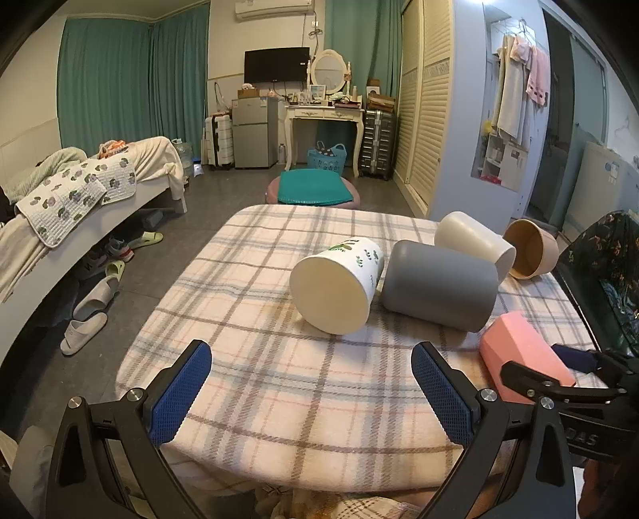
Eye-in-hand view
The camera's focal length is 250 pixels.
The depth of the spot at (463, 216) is 26 cm.
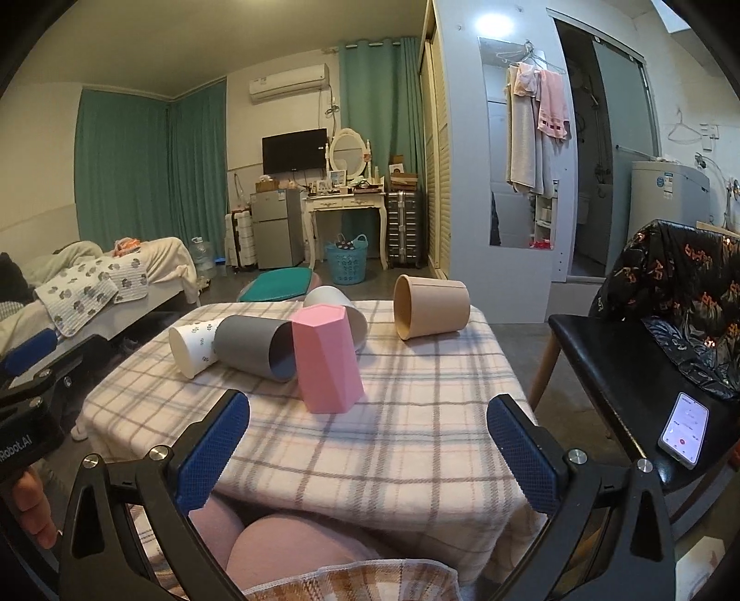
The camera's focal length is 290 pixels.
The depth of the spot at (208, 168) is 279 cm.
